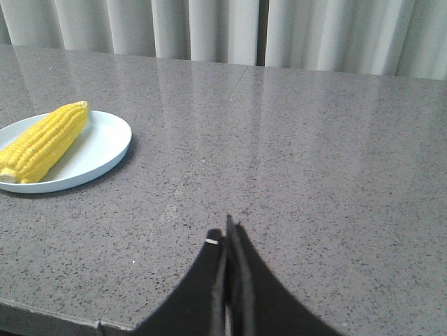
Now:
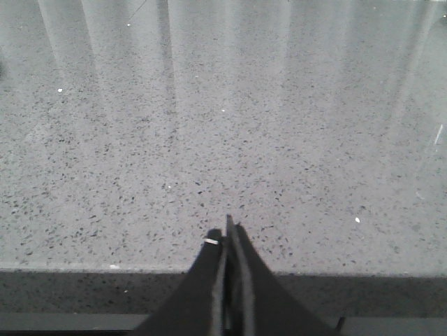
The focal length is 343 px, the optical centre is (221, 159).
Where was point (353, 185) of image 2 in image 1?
[416, 312]
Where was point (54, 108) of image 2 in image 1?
[178, 190]
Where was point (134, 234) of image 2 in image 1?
hidden
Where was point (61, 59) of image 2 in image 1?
[180, 137]
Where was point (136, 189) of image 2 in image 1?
hidden
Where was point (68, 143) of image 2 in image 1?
[189, 228]
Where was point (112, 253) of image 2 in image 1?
out of view
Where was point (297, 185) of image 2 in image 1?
[368, 304]
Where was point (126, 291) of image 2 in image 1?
out of view
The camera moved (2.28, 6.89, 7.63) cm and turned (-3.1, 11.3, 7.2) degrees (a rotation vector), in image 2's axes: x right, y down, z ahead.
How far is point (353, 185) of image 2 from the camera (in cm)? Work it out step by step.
Same point in image 1: (416, 312)
Lens distortion: small
With the camera's turn undone = (416, 312) rotated by (3.1, -11.3, -7.2) degrees = (346, 259)
Parallax in y = 259 - 185 = 74 px
Pixels from centre = 259 - 159 = 100 px
Depth = (focal length * move down - pixels from centre * move ahead) / parallax = (343 * 6.89 - 100 * 7.63) / 74 = (2363.27 - 763) / 74 = 1600.27 / 74 = 21.6 cm
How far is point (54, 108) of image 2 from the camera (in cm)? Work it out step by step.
Same point in image 1: (178, 190)
Lens distortion: small
With the camera's turn undone = (178, 190) rotated by (3.1, -11.3, -7.2) degrees = (110, 182)
Parallax in y = 182 - 108 = 74 px
Pixels from centre = 182 - 159 = 23 px
Depth = (focal length * move down - pixels from centre * move ahead) / parallax = (343 * 6.89 - 23 * 7.63) / 74 = (2363.27 - 175.49) / 74 = 2187.78 / 74 = 29.6 cm
